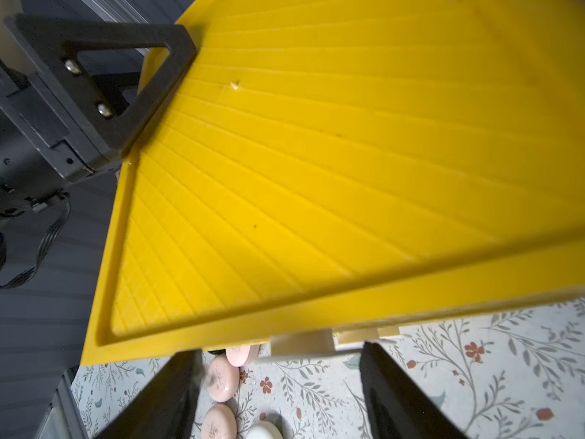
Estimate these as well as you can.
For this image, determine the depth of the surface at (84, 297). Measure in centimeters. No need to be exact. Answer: ~56 centimeters.
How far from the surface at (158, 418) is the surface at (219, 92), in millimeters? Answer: ~115 millimeters.
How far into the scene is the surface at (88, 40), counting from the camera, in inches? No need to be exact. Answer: ~5 inches.
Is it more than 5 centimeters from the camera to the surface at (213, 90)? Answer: Yes.
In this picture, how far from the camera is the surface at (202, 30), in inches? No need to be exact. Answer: ~6 inches.
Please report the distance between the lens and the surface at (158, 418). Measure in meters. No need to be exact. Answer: ~0.06 meters.
